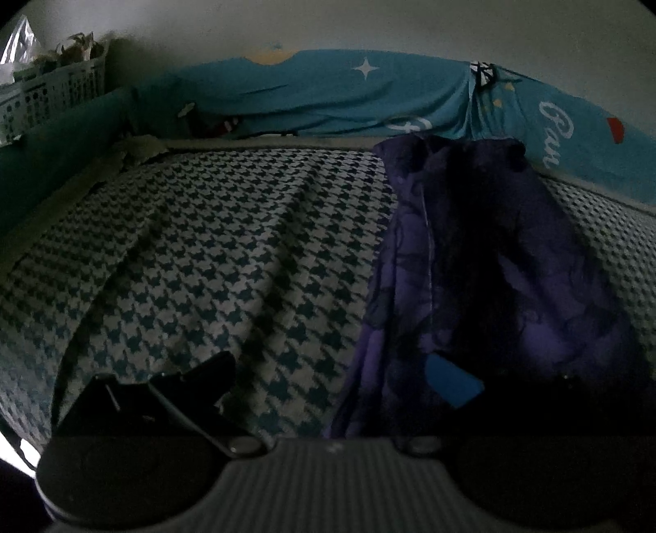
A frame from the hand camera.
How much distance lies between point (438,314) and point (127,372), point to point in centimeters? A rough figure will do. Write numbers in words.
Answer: twenty centimetres
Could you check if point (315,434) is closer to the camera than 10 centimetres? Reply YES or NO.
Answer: NO
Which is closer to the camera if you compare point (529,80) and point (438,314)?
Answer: point (438,314)
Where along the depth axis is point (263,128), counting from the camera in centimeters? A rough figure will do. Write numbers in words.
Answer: forty-eight centimetres
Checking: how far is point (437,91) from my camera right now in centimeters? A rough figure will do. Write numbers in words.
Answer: forty-one centimetres
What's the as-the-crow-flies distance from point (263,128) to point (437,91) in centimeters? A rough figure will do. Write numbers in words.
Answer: thirty centimetres
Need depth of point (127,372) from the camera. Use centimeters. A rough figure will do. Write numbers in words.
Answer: seventeen centimetres
